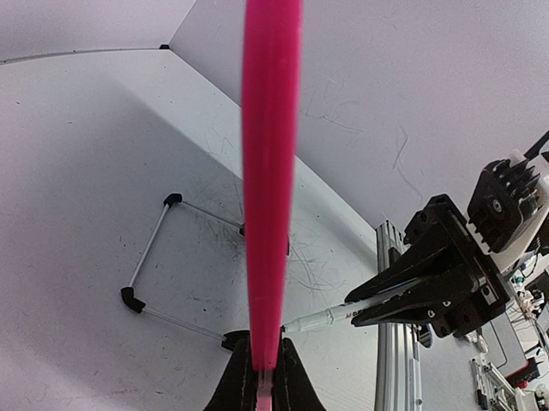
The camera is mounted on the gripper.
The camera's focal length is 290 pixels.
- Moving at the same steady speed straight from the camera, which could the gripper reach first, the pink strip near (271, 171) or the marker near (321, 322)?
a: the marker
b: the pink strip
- b: the pink strip
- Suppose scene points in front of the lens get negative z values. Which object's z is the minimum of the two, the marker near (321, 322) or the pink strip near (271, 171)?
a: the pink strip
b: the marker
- b: the marker
